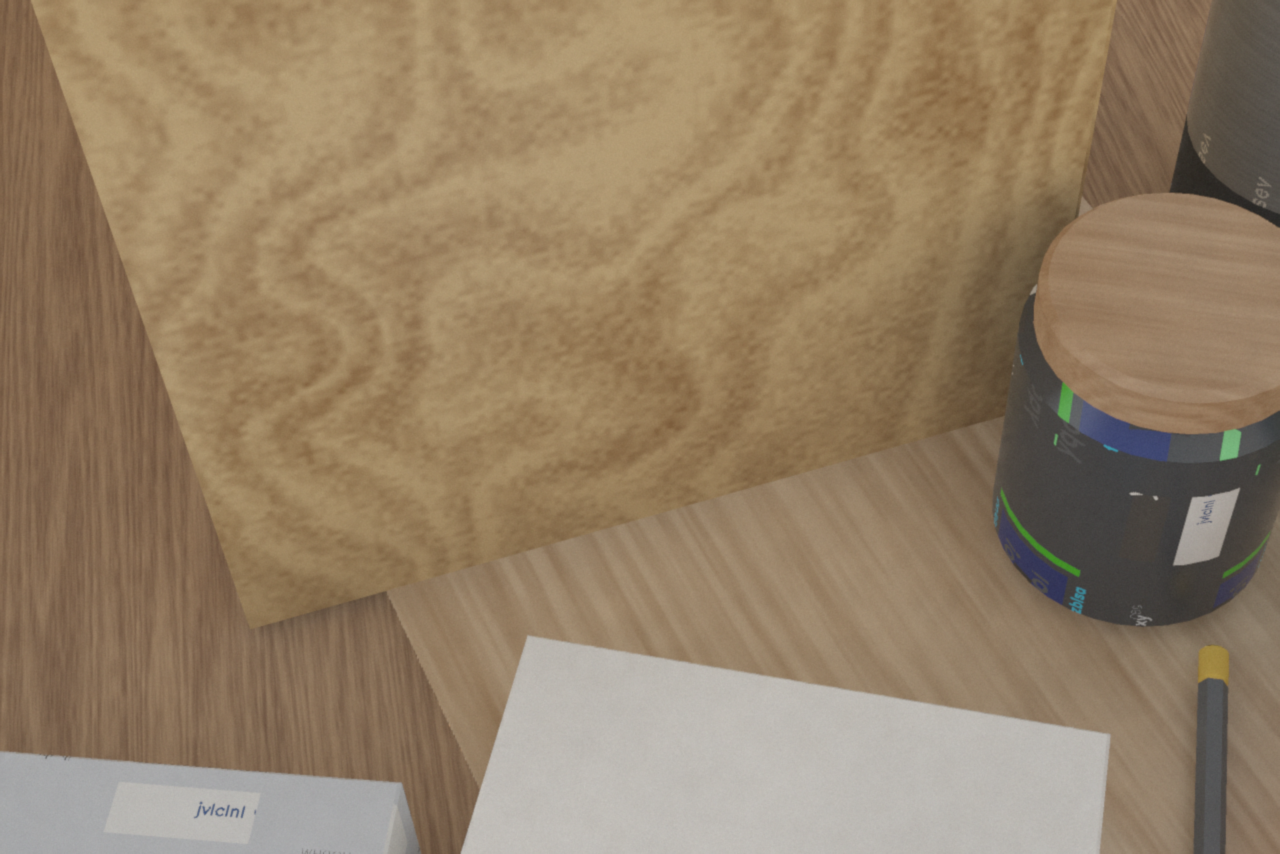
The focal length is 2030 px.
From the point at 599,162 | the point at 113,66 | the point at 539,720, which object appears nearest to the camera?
the point at 113,66

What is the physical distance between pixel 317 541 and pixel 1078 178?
0.692 feet

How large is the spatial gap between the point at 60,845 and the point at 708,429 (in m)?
0.19

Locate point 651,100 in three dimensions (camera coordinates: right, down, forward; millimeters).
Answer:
(2, -70, 438)

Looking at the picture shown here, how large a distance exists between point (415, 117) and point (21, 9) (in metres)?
0.34

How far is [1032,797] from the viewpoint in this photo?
45.8cm

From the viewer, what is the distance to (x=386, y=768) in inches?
20.08

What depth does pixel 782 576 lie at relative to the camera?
0.54 metres

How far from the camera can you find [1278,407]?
0.46 metres

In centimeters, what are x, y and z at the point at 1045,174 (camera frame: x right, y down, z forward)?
(9.9, -6.2, 49.7)

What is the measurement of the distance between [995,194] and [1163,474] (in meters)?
0.08

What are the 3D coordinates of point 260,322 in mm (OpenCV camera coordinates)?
(-84, -23, 452)

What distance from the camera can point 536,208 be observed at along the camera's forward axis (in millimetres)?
452

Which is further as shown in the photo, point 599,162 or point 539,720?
point 539,720

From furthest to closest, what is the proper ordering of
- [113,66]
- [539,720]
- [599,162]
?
[539,720]
[599,162]
[113,66]

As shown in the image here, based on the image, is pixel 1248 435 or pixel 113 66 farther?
pixel 1248 435

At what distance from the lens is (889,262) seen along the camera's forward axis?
1.652ft

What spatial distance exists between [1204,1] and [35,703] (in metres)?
0.43

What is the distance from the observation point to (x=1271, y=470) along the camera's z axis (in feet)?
1.57

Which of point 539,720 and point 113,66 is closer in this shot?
point 113,66

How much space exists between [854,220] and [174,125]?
0.548 ft

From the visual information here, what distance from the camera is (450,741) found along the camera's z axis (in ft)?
1.69

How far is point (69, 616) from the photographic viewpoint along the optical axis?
543 millimetres
